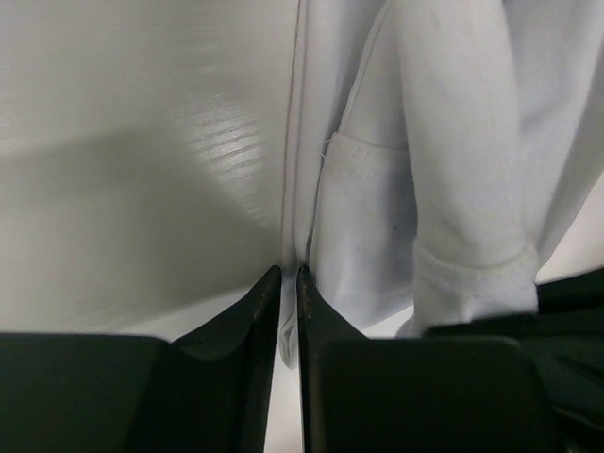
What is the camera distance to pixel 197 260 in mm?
126

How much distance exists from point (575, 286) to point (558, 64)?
0.125 m

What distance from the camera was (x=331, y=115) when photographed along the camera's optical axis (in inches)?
4.90

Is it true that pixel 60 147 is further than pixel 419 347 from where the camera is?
Yes

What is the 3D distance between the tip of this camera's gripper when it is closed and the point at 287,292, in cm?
1.7

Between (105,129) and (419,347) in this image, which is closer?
(419,347)

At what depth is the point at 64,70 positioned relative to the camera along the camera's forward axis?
0.258ft

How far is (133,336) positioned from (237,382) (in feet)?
0.098

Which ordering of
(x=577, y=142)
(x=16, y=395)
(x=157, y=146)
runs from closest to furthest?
(x=16, y=395) → (x=157, y=146) → (x=577, y=142)

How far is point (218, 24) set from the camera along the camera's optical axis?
3.50 inches

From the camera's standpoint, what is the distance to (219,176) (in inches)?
4.44

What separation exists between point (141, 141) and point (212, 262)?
50mm

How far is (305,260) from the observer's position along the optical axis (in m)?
0.155

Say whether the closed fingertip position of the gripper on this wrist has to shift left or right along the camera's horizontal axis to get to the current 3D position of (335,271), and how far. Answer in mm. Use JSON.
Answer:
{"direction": "right", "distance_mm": 21}

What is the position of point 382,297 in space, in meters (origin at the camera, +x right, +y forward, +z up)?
(0.042, 0.193, -0.035)

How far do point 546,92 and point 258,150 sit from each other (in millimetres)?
151

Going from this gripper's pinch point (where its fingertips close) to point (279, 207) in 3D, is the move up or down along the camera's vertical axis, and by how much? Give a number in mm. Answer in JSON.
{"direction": "up", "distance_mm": 25}

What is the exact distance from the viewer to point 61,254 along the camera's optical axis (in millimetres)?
100

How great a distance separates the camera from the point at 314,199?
0.141m

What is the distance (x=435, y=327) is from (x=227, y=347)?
7.9 centimetres

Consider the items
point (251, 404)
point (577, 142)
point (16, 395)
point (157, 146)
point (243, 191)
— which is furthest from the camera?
point (577, 142)

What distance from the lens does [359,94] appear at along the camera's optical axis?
12.4cm

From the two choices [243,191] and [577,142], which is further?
[577,142]

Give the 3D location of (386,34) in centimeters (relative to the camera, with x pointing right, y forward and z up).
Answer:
(2.7, 11.6, 6.2)

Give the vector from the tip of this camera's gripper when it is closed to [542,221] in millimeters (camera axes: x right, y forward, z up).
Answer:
(173, 106, 23)

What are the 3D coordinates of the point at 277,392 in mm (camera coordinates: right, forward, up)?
(-13, 206, -91)
